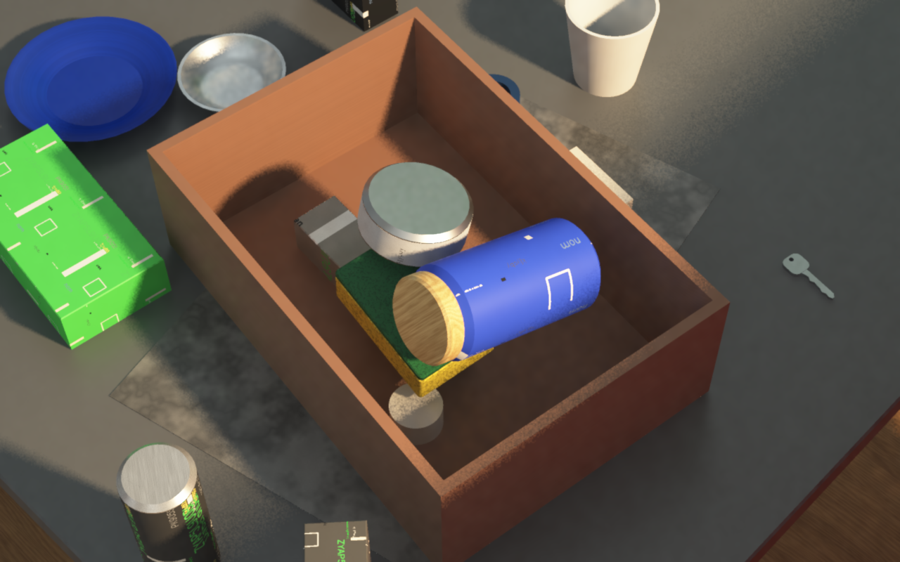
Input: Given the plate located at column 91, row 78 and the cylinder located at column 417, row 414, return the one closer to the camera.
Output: the cylinder
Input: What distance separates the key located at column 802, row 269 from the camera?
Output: about 1.28 meters
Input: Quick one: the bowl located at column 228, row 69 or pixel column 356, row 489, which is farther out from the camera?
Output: the bowl located at column 228, row 69
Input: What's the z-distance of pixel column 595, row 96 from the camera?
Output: about 1.40 meters
